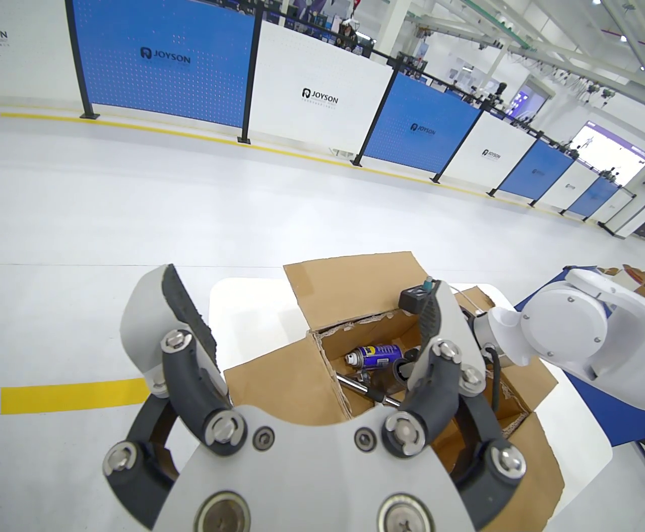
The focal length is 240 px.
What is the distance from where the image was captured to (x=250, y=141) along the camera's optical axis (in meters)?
2.689

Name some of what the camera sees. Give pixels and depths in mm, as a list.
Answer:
- can (375,355): 472 mm
- box (283,384): 288 mm

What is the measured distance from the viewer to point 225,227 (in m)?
1.648

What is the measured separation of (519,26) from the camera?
4.422 metres

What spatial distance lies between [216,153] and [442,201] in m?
3.021

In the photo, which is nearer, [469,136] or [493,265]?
[493,265]

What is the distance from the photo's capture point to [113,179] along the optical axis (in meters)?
1.636

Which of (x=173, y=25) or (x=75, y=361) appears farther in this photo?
(x=173, y=25)

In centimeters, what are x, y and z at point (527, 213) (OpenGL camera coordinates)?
(428.1, 118.5, -461.2)

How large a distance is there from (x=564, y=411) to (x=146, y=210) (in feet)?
7.070

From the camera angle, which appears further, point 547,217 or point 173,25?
point 547,217

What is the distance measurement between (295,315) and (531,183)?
6.123 meters

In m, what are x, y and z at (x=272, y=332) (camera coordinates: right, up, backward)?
(-0.082, -0.122, -0.491)

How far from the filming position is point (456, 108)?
118.30 inches

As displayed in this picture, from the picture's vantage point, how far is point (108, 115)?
2.169 metres

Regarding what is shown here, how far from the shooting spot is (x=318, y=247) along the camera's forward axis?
181.4 centimetres

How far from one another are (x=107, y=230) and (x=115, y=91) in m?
1.681

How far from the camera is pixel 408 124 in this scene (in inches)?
119.55
